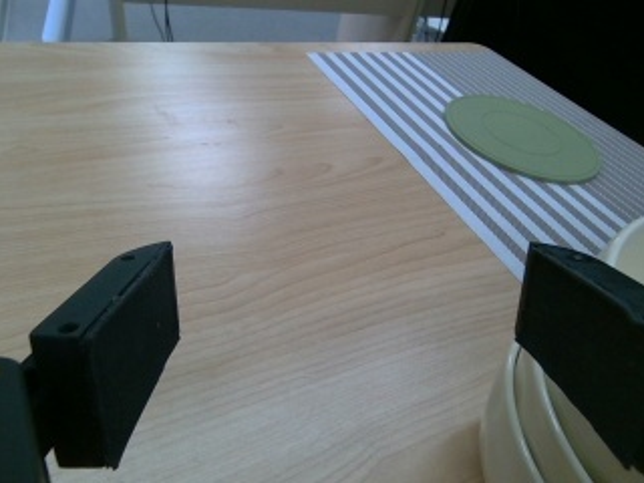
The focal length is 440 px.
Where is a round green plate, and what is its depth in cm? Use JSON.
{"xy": [522, 137], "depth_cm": 44.1}
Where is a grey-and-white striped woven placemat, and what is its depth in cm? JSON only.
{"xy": [518, 210], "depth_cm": 35.5}
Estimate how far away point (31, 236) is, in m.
0.254
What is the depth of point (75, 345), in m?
0.061
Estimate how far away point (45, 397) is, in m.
0.062
